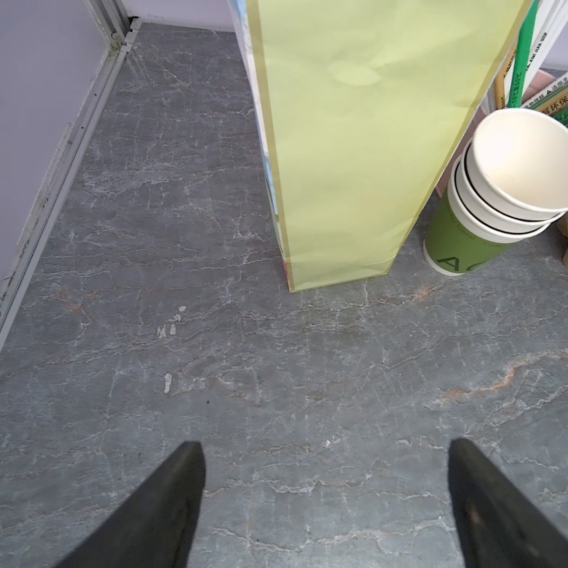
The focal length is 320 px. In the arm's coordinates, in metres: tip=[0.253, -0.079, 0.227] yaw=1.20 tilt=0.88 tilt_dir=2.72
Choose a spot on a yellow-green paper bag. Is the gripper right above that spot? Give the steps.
Yellow-green paper bag: at (372, 77)
Spot straight below the gripper: (302, 440)
Gap right in the image ≈ 0.022 m
Gap up in the image ≈ 0.136 m
Image right, in the arm's axes = (cos(yaw), sin(yaw)) = (cos(1.20), sin(1.20)) = (0.362, 0.932)
Image up, in the arm's axes = (-sin(yaw), cos(yaw)) = (-0.932, 0.362)
Move = gap right * image right + gap up * image up = 0.022 * (0.362, 0.932) + 0.136 * (-0.932, 0.362) = (-0.119, 0.070) m
New position = tip + move = (0.253, -0.079) + (-0.119, 0.070) = (0.134, -0.009) m
Length of the move = sqrt((-0.119)^2 + 0.070^2) = 0.138 m
Lined up (within 0.02 m)? 0.138 >= 0.02, so no
